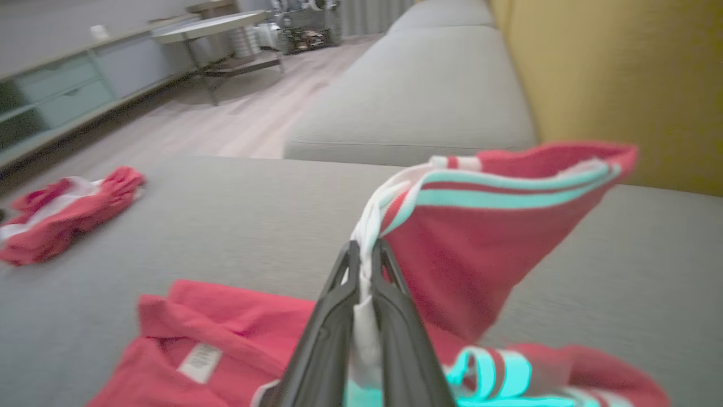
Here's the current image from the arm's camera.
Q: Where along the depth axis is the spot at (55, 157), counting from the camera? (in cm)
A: 168.5 cm
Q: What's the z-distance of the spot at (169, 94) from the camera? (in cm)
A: 233.5 cm
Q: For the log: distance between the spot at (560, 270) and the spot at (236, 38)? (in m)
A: 3.620 m
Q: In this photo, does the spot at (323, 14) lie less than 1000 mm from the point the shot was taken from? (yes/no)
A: no
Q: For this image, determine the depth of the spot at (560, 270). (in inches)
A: 10.0 in
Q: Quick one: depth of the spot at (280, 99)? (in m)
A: 1.875 m
